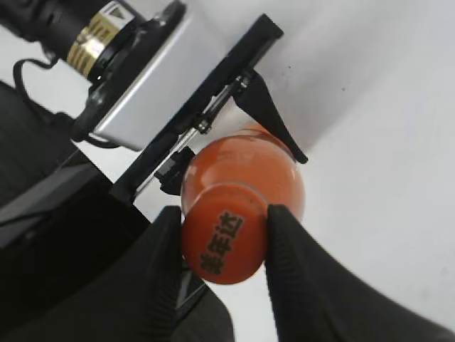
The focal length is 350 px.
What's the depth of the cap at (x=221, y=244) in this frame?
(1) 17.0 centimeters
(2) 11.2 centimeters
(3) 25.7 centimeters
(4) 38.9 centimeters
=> 2
